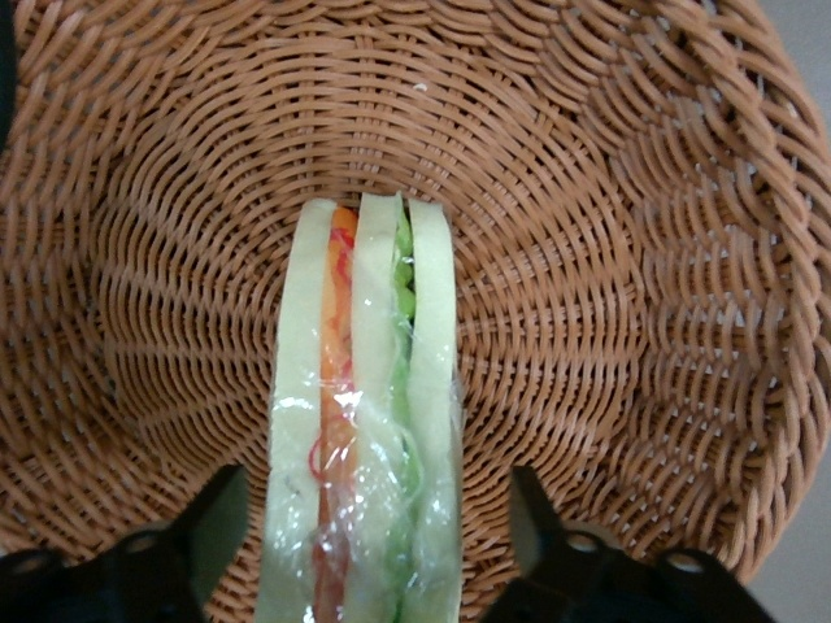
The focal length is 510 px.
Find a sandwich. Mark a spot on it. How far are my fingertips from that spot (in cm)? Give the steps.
Where the fingertips would meet: pixel (381, 479), depth ≈ 16.3 cm
Sandwich: pixel (364, 454), depth ≈ 12.2 cm
Forward = object depth − fingertip depth = 12.2 − 16.3 = -4.1 cm
Right of the fingertips ≈ -0.1 cm
Down from the fingertips ≈ -1.9 cm
Straight-line distance = √(forward² + right² + down²) = √((-4.1)² + (-0.1)² + (-1.9)²) = 4.5 cm
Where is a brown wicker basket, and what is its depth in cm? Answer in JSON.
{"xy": [571, 260], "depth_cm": 17.7}
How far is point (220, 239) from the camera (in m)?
0.19
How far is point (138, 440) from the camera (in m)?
0.22
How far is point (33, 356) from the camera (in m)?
0.20
